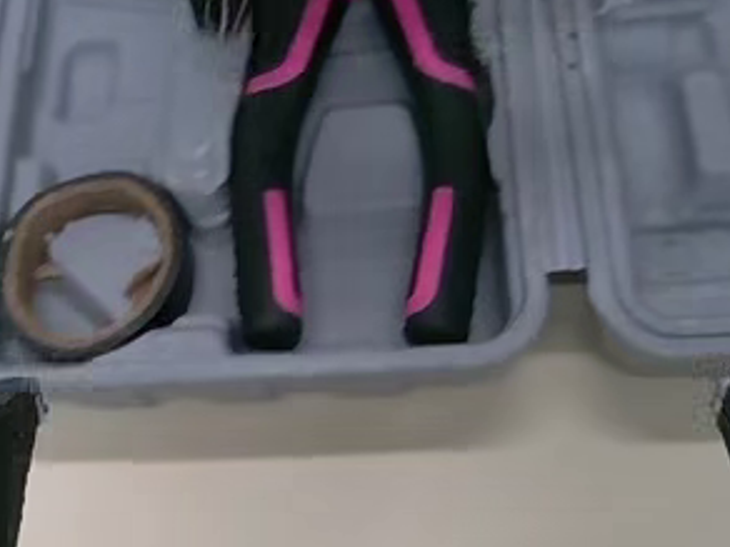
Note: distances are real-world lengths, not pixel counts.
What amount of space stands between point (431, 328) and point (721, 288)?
56 millimetres

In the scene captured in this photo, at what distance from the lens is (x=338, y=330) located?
20.1 cm

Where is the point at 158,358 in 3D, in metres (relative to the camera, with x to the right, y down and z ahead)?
(-0.040, 0.017, 0.188)

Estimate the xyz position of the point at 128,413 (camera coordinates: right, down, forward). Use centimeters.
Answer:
(-4.9, 2.9, 20.0)

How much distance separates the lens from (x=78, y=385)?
18.6 centimetres

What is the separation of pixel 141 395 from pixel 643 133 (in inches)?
4.58

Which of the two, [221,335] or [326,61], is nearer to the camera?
[221,335]

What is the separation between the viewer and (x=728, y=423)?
0.103m

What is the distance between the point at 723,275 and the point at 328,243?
0.078 m

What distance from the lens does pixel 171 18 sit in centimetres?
23.6

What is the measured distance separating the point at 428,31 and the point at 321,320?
67 mm

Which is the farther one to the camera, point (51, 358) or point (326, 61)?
point (326, 61)

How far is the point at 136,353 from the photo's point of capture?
18.9 cm

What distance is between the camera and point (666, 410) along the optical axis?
0.632ft

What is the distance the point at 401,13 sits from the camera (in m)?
0.219

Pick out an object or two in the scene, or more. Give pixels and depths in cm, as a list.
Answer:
- tape roll (93, 261): 20.9 cm
- pliers (446, 141): 20.3 cm

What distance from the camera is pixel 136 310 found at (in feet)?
0.645
